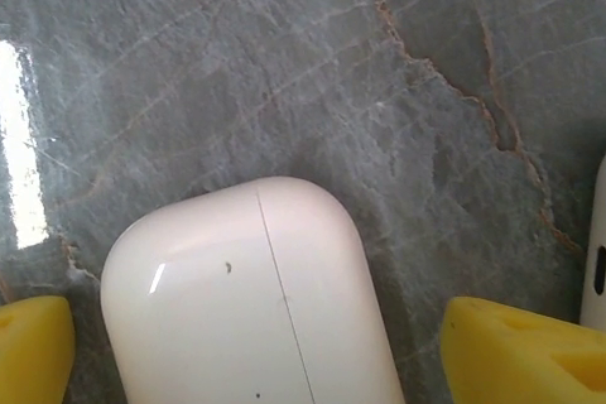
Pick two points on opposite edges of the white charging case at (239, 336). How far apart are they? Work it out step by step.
True span ≈ 4.3 cm
Endpoints: (119, 369), (375, 299)
Apparent span = sqrt((375 - 119)^2 + (369 - 299)^2) = 265 px
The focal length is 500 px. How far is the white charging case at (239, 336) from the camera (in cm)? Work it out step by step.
Distance from the camera = focal length * true span / apparent span = 500 * 4.3 / 265 = 8.1 cm
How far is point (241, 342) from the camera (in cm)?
7.5
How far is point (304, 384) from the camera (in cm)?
7.5
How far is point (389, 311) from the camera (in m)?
0.095
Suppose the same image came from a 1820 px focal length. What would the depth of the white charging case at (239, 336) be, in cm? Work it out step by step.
Distance from the camera = focal length * true span / apparent span = 1820 * 4.3 / 265 = 29.5 cm
